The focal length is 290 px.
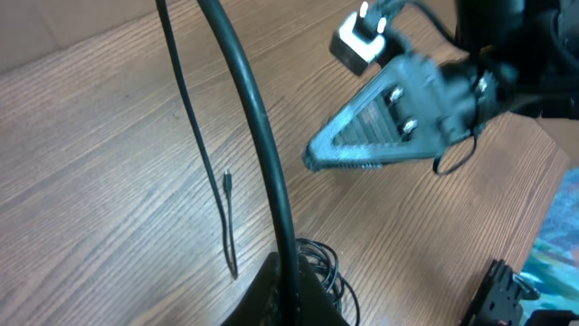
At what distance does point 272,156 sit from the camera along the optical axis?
0.069 m

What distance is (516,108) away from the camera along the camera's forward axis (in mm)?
224

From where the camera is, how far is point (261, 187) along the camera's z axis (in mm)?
458

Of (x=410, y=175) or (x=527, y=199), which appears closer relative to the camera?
(x=410, y=175)

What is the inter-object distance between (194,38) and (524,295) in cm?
73.6

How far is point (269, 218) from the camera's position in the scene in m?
0.446

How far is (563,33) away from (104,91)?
20.39 inches

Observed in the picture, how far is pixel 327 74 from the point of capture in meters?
0.574

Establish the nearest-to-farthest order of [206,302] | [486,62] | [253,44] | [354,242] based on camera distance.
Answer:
[486,62]
[206,302]
[354,242]
[253,44]

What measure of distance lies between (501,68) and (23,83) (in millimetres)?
563

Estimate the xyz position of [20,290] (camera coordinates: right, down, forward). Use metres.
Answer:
(-0.309, 0.145, 0.334)

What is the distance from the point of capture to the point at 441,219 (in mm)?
542

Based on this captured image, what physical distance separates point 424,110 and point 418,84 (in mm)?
16

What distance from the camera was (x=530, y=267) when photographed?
1025 mm

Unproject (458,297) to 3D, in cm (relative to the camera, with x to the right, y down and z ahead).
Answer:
(28.8, 23.0, 50.0)

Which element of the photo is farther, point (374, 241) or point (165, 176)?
point (374, 241)

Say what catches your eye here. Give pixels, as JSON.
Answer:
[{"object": "thinner strand", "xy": [191, 108]}]

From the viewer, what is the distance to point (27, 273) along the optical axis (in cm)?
34.0
